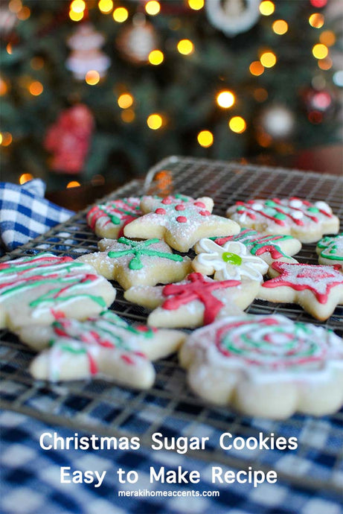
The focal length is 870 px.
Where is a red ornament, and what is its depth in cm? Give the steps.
Position in the image: (70, 139)
Opposite edges: (61, 172), (79, 103)
Span in pixels = √((79 - 61)² + (172 - 103)²) = 71 px
Actual span ≈ 10.5 cm
Distance = focal length × actual span / span in pixels = 870 × 10.5 / 71 = 128.7 cm
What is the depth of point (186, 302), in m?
0.584
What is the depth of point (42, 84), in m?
1.263
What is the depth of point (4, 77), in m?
1.246
